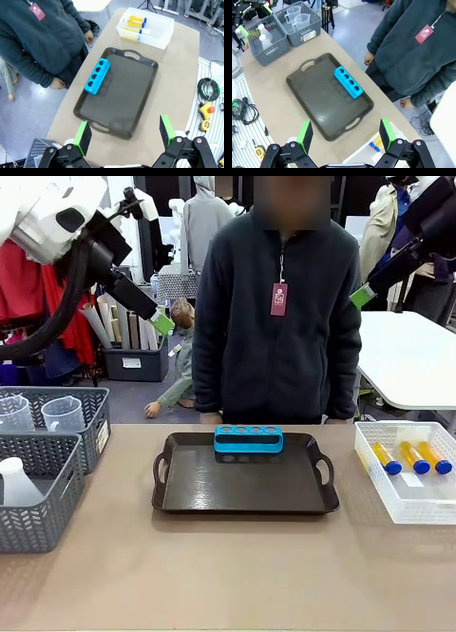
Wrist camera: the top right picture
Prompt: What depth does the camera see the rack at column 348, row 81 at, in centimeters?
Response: 59.5 centimeters.

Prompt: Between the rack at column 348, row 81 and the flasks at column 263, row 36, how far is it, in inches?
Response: 20.7 inches.

